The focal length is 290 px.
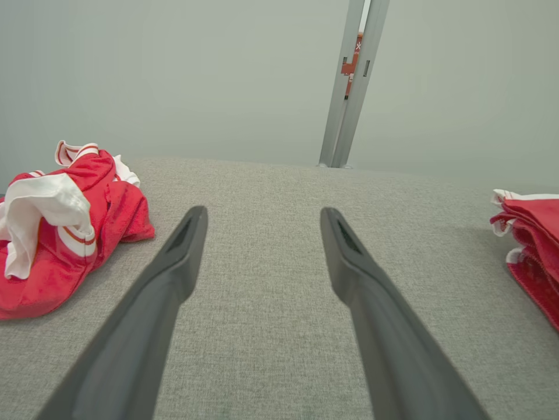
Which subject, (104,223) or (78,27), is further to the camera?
(78,27)

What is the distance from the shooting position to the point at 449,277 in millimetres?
266

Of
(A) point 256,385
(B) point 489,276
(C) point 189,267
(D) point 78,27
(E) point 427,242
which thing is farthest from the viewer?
(D) point 78,27

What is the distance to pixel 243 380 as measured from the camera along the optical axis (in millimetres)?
177

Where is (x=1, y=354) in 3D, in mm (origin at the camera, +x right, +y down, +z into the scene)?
(-182, 95, 166)

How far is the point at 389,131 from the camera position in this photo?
733 millimetres

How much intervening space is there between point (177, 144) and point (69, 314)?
58.3 centimetres

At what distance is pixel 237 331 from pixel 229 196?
0.174 m

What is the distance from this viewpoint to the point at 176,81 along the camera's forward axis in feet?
2.062

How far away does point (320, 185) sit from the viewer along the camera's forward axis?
15.29 inches

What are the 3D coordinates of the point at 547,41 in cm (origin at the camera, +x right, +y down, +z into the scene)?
(59.6, -37.4, 63.5)

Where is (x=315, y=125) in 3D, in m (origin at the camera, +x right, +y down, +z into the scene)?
(0.089, -0.212, 0.712)

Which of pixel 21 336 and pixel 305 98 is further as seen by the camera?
pixel 305 98

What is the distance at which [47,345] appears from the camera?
17.5 centimetres

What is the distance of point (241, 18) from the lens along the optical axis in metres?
0.572

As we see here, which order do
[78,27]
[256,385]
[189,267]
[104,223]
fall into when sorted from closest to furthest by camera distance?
[189,267] → [256,385] → [104,223] → [78,27]

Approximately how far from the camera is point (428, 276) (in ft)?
0.870

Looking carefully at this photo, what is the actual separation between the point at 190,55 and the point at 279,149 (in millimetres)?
303

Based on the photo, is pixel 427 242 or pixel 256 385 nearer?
pixel 256 385

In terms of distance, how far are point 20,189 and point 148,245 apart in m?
0.110

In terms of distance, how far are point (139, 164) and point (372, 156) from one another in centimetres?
58.7

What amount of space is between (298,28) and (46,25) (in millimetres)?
545

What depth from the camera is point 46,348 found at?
17.4 centimetres
